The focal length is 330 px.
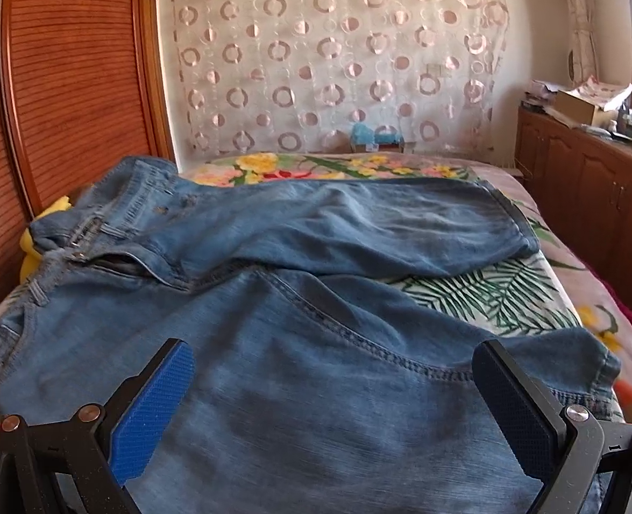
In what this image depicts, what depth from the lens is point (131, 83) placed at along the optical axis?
1.06 meters

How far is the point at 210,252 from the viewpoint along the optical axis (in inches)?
10.95

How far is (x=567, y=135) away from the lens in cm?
120.4

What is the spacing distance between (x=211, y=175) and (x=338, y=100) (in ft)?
3.51

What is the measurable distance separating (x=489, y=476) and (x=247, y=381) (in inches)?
5.25

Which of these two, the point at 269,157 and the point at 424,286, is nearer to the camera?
the point at 424,286

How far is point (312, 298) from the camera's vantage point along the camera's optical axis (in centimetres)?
21.2

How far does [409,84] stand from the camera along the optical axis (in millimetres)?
1757

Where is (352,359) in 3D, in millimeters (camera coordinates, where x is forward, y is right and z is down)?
(176, 19, 56)

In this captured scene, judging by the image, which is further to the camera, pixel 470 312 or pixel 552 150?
pixel 552 150

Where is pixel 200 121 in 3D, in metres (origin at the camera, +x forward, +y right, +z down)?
(2.064, -0.801, -0.920)

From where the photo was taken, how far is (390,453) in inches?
5.24

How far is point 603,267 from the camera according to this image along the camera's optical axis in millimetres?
997

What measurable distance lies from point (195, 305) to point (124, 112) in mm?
1230

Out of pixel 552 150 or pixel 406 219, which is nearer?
pixel 406 219

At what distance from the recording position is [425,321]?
0.19m

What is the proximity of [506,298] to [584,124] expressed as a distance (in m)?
1.55

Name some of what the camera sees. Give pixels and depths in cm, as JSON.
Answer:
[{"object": "leaf-and-flower bedspread", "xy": [486, 295], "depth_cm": 21.6}]
